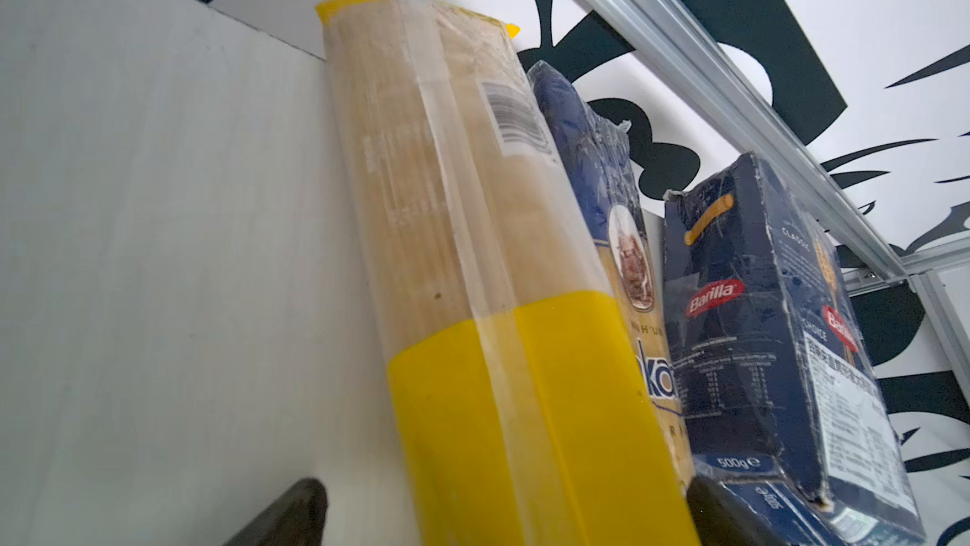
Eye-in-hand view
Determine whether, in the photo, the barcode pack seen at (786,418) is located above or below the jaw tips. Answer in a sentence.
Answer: In the photo, the barcode pack seen at (786,418) is above the jaw tips.
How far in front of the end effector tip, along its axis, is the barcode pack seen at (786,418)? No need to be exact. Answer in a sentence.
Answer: The barcode pack seen at (786,418) is 66mm ahead.
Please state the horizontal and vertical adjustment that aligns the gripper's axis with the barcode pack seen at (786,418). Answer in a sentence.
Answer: Go 133mm right and 38mm down.
